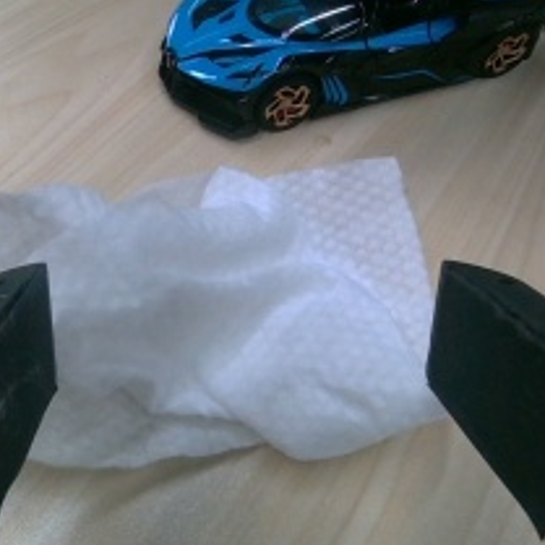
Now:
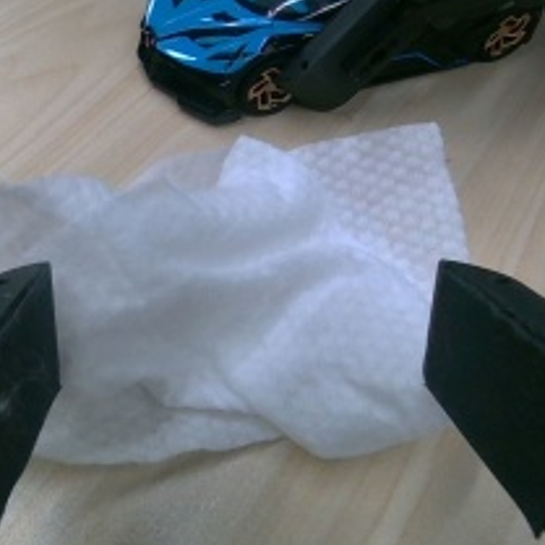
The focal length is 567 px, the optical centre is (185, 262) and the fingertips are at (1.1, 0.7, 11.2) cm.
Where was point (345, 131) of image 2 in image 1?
[315, 162]
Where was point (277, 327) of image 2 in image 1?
[254, 338]
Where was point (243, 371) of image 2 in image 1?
[223, 380]
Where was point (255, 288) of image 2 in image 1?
[236, 298]
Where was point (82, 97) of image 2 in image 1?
[73, 122]
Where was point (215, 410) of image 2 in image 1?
[197, 417]
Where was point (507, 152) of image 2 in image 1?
[477, 174]
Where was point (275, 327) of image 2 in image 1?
[251, 338]
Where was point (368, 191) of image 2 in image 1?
[336, 217]
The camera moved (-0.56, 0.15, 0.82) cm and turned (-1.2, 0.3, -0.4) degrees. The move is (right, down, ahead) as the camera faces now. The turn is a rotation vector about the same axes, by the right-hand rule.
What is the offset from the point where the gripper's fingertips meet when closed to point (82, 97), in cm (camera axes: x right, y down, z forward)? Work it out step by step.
Same point in image 1: (73, 122)
Lens distortion: small
Corrected for the turn = (73, 122) rotated by (1.2, -0.3, 0.4) degrees = (70, 108)
Disparity in x = 70 − 82 = -12 px
Pixels from centre = 70 − 185 = -115 px
Depth = (focal length × move right − pixels from centre × move ahead) / disparity = (567 × (-0.56) − (-115) × 0.82) / (-12) = (-317.52 − (-94.3)) / (-12) = -223.22 / (-12) = 18.6 cm
Right of the camera = (x − centre x) × depth / focal length = (82 − 185) × 18.6 / 567 = -3.4 cm
Down from the camera = (y − centre y) × depth / focal length = (97 − 262) × 18.6 / 567 = -5.4 cm
Offset = (right, down, depth) − fingertips = (-3.4, -5.4, 18.6) − (1.1, 0.7, 11.2) = (-4.5, -6.1, 7.4) cm
Between the fingers? no
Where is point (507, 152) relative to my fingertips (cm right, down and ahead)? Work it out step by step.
Same point in image 1: (477, 174)
Lens distortion: small
Corrected for the turn = (477, 174) rotated by (1.2, -0.3, 0.4) degrees = (475, 164)
Disparity in x = 475 − 507 = -32 px
Pixels from centre = 475 − 185 = 290 px
Depth = (focal length × move right − pixels from centre × move ahead) / disparity = (567 × (-0.56) − 290 × 0.82) / (-32) = (-317.52 − 237.8) / (-32) = -555.32 / (-32) = 17.4 cm
Right of the camera = (x − centre x) × depth / focal length = (507 − 185) × 17.4 / 567 = 9.9 cm
Down from the camera = (y − centre y) × depth / focal length = (152 − 262) × 17.4 / 567 = -3.4 cm
Offset = (right, down, depth) − fingertips = (9.9, -3.4, 17.4) − (1.1, 0.7, 11.2) = (8.8, -4.1, 6.2) cm
Between the fingers? no
